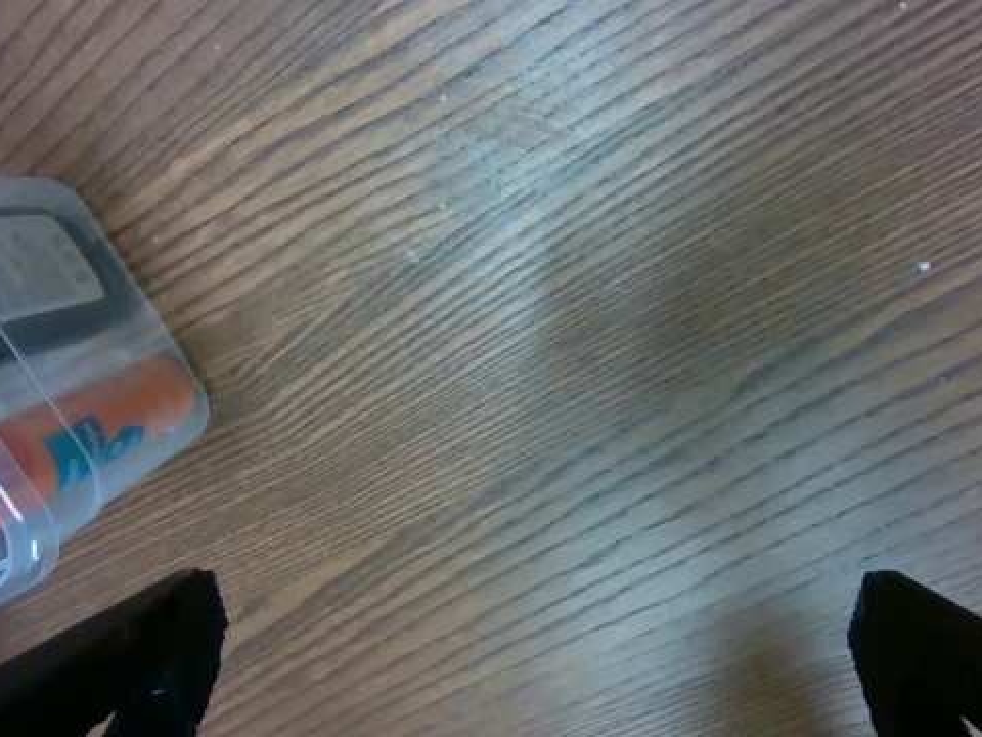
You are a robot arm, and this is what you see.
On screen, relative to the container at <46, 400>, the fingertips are lower.
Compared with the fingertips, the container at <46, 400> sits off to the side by 6in to the left.
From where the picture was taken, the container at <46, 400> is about 8in away.
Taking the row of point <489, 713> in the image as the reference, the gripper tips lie above it.
